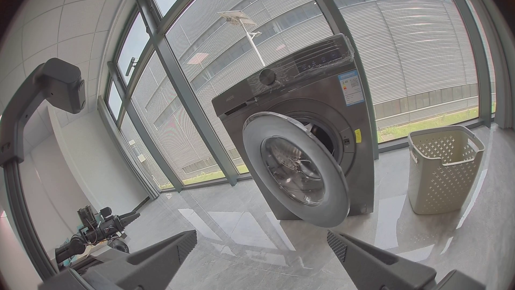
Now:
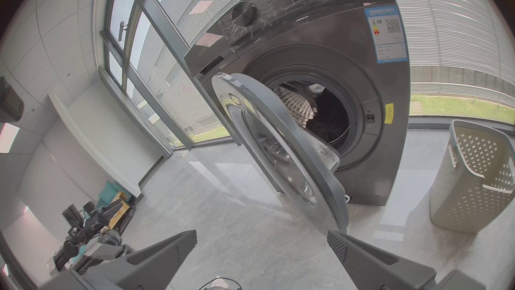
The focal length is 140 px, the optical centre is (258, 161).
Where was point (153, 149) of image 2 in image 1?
[140, 188]
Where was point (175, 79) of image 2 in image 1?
[175, 121]
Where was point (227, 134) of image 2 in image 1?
[221, 176]
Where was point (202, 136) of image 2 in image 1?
[192, 180]
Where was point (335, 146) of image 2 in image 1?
hidden
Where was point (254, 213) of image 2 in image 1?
[257, 242]
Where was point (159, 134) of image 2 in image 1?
[147, 174]
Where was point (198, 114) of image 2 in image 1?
[193, 156]
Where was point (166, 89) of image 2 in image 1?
[164, 130]
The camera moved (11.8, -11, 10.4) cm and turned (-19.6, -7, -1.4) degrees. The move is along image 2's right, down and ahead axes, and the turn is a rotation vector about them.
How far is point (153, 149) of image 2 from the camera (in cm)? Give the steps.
In image 1: (140, 188)
Lens distortion: too large to triangulate
Depth ≈ 318.2 cm
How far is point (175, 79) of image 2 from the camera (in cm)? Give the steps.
In image 1: (175, 121)
Lens distortion: too large to triangulate
Depth ≈ 140.7 cm
